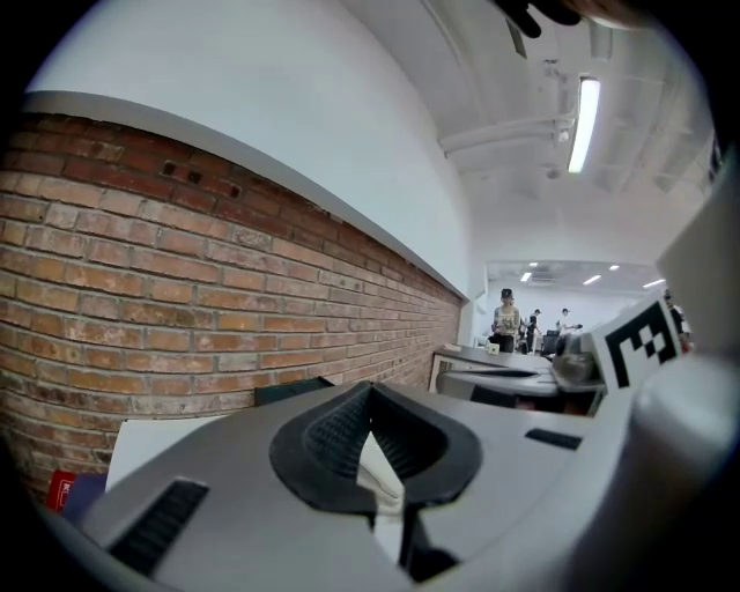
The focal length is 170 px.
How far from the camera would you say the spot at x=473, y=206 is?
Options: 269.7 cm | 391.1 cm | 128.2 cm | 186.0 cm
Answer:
269.7 cm
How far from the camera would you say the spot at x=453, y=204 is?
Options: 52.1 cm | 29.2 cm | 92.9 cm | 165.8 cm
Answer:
165.8 cm
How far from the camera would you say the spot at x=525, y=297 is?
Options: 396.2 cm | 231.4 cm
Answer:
396.2 cm
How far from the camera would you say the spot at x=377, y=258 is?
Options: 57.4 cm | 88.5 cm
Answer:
88.5 cm
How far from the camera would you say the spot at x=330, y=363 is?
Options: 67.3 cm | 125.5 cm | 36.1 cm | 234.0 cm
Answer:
67.3 cm
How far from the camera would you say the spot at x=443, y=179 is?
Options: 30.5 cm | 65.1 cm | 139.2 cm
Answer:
139.2 cm
